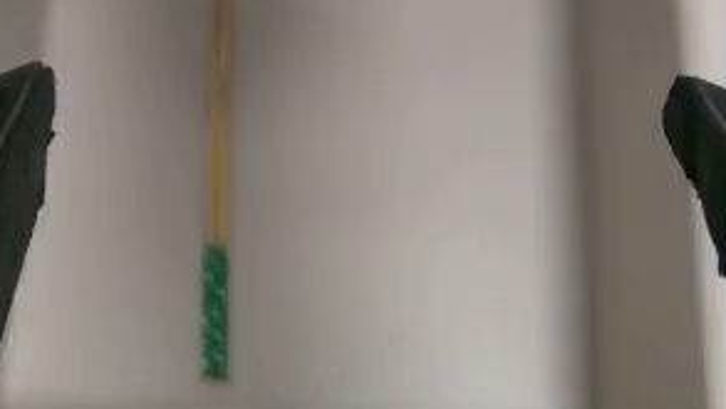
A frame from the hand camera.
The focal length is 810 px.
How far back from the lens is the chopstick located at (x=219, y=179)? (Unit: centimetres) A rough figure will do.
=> 46 centimetres
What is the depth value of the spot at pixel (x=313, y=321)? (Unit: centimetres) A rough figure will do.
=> 46 centimetres
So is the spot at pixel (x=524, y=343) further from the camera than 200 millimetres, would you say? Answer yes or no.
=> yes
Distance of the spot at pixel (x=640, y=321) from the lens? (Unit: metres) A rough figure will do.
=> 0.39 metres
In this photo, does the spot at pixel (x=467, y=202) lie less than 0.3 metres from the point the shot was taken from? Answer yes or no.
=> no
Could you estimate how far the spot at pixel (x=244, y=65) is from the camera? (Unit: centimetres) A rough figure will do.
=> 47 centimetres
